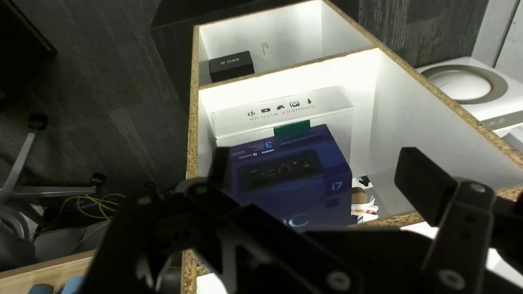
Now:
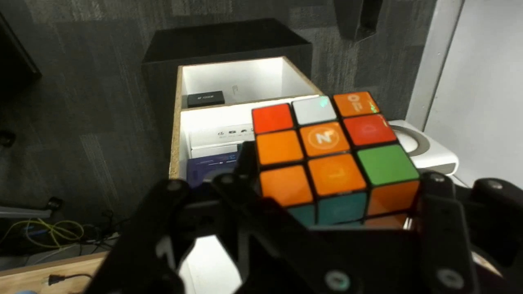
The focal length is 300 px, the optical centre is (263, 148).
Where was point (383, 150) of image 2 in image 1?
moved
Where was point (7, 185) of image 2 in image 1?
[51, 166]
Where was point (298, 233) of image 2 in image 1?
on the gripper
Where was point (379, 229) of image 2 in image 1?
on the gripper
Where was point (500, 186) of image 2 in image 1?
on the gripper
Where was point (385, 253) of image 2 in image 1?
on the gripper
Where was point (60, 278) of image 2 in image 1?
hidden
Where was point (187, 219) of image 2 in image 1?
on the gripper
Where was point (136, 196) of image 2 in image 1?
[174, 166]
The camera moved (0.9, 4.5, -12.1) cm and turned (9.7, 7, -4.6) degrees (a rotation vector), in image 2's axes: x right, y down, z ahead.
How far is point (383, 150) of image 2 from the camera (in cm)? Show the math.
In image 1: it moved, so can't triangulate
Depth by eye ≈ 12.6 cm
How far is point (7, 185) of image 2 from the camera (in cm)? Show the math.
In image 1: (51, 166)
Lens distortion: small
With the camera's turn undone = (51, 166) rotated by (-9.7, -7, 4.6) degrees = (-18, 202)
Shift in x = -18 - 7 = -25 px
Pixels from centre = -18 - 263 = -281 px
Depth = (focal length × move right - pixels from centre × move ahead) / shift = (300 × 0.9 - (-281) × (-12.1)) / (-25) = (270 - 3400.1) / (-25) = -3130.1 / (-25) = 125.2 cm
